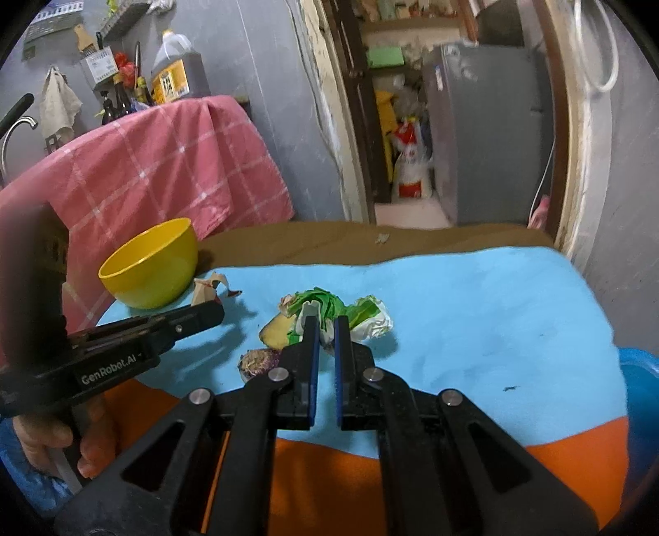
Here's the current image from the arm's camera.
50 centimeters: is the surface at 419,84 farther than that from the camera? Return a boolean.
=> True
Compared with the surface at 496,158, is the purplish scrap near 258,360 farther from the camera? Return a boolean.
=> False
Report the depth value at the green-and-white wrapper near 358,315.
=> About 5.3 inches.
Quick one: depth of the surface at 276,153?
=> About 25.9 inches.
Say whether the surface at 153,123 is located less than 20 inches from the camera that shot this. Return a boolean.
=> True
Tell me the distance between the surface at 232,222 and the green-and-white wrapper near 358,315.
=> About 18.0 inches.
